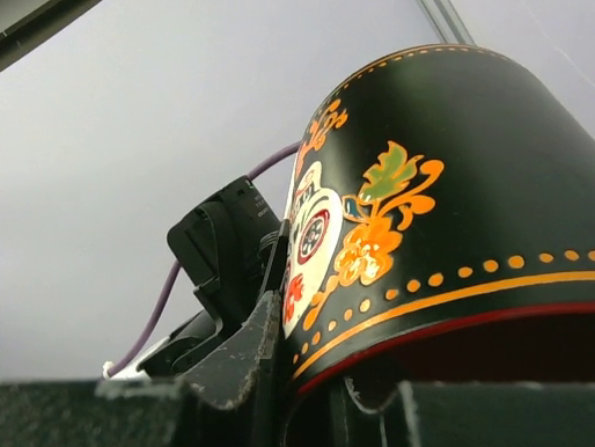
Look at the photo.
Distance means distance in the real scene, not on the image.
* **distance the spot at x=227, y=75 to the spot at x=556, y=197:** 712 millimeters
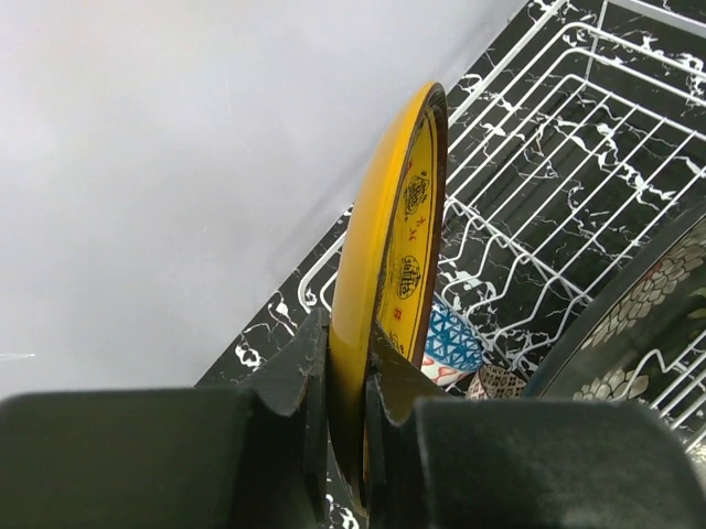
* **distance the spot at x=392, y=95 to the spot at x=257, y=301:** 301 millimeters
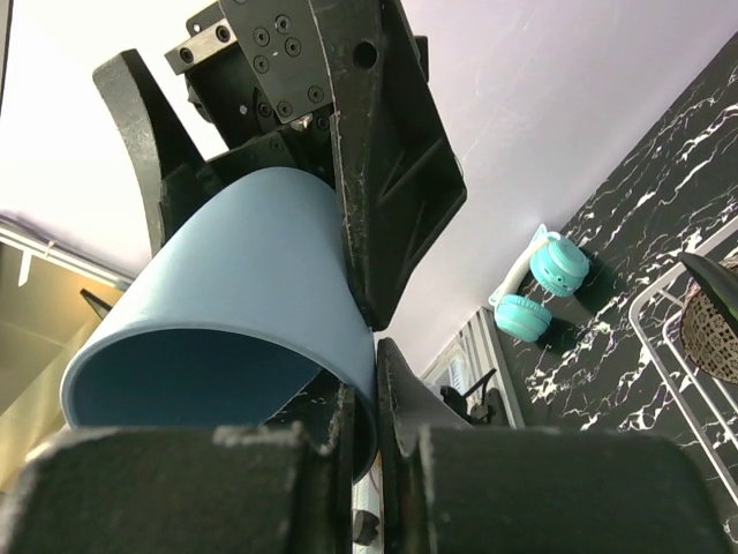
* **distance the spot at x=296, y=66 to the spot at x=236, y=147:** 50 millimeters
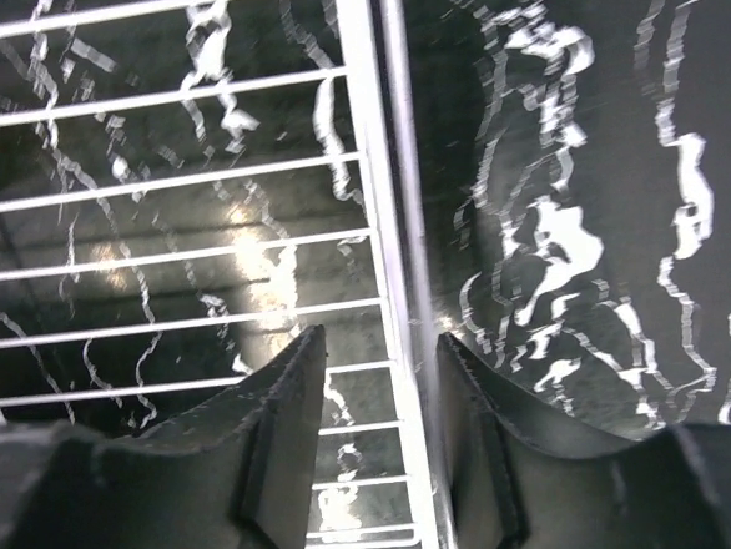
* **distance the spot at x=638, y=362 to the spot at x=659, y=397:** 24 millimeters
